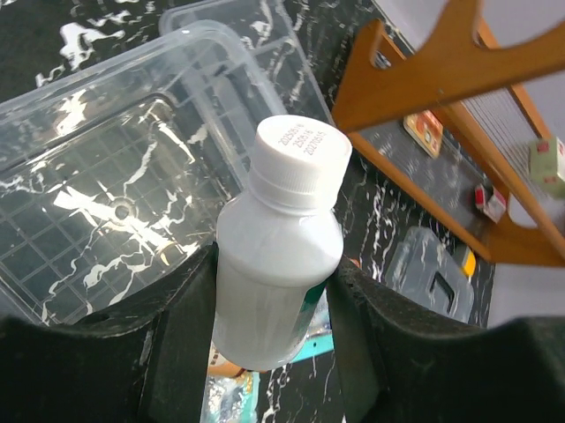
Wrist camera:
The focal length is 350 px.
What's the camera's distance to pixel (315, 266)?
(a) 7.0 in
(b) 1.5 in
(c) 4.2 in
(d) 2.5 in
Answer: c
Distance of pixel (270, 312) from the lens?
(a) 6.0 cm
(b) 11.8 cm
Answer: b
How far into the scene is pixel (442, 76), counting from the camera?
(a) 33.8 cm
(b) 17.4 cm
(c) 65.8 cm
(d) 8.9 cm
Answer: a
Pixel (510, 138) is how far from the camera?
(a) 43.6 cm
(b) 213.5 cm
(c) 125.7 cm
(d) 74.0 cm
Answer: a
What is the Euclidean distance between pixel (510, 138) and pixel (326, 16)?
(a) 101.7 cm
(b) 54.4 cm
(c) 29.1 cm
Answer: c
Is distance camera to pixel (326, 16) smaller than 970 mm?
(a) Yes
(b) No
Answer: a
